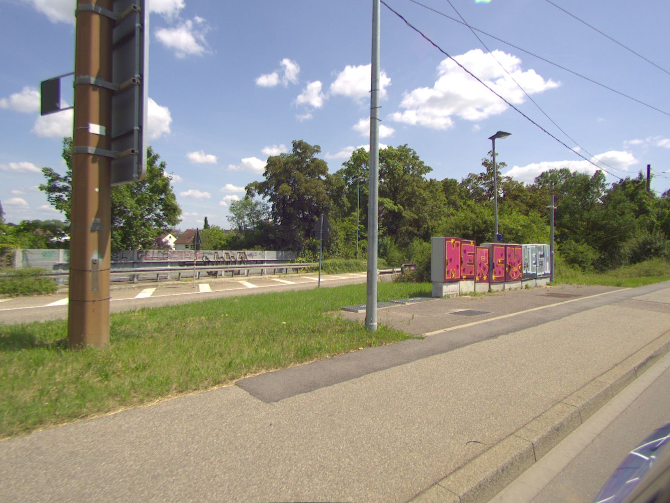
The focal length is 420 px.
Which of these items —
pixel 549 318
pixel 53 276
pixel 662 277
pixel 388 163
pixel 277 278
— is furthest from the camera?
pixel 388 163

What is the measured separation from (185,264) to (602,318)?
20723 mm

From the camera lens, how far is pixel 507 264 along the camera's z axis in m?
12.8

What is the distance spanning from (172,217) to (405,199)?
3169 centimetres

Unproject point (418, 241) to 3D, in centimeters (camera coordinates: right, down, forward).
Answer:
(1065, -121, 5430)

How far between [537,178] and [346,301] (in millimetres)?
76509

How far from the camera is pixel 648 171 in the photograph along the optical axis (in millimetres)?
53844

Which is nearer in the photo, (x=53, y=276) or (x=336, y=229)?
(x=53, y=276)

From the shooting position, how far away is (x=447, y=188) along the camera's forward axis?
230 feet

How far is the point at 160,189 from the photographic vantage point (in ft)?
70.7

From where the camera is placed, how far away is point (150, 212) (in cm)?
2180

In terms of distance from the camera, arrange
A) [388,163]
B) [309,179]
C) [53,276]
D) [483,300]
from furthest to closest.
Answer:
[388,163], [309,179], [53,276], [483,300]

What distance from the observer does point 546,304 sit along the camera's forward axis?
30.6 ft

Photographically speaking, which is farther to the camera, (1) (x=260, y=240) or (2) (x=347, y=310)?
(1) (x=260, y=240)

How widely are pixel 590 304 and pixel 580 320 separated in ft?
7.59

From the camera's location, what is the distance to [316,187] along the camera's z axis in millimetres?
30774

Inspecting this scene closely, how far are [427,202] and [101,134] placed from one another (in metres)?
42.7

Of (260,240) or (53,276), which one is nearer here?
(53,276)

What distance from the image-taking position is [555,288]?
13326mm

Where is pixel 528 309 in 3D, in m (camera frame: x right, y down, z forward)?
(3.91, 1.12, 8.71)

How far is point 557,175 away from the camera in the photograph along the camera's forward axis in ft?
237

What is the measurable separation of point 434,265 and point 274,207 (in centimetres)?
2554

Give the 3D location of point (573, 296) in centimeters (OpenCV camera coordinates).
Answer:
(607, 110, 1102)
